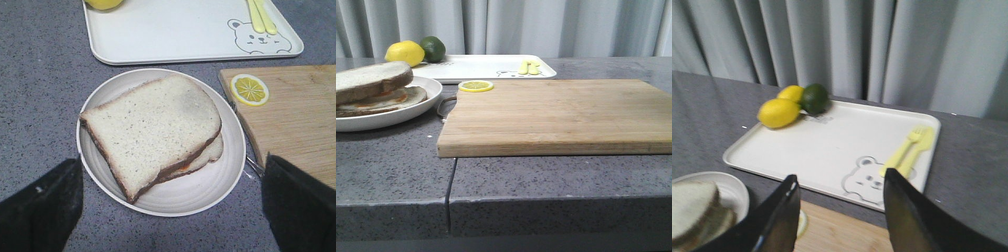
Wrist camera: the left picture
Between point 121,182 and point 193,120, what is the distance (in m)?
0.103

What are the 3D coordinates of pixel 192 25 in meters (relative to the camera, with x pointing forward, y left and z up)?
(0.505, -0.043, 0.179)

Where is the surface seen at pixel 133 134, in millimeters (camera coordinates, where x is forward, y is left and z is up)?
(307, 37, -9)

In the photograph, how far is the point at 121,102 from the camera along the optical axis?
1.062ft

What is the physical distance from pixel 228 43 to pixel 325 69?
0.555ft

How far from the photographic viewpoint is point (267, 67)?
46.1cm

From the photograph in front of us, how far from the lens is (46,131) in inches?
13.26

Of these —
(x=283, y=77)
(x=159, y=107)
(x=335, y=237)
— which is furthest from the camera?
(x=283, y=77)

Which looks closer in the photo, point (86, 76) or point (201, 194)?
point (201, 194)

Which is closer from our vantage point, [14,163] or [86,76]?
[14,163]

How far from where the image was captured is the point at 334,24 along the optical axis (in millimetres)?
612

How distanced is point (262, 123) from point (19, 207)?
358 mm

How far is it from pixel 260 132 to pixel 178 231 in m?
0.167

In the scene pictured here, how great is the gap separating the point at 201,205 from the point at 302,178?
23.1 centimetres

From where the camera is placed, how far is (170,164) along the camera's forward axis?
11.67 inches

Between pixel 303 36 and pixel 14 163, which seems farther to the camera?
pixel 303 36

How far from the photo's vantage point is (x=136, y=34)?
0.460 meters

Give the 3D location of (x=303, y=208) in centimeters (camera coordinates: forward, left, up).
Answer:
(8.3, -3.8, -2.3)

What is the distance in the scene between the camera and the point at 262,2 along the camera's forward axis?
0.587 metres

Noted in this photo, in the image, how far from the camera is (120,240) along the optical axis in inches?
11.42

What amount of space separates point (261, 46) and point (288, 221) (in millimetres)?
472

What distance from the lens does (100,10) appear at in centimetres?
47.3

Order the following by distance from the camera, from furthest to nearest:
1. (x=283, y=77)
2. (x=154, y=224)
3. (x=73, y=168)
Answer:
(x=283, y=77)
(x=154, y=224)
(x=73, y=168)
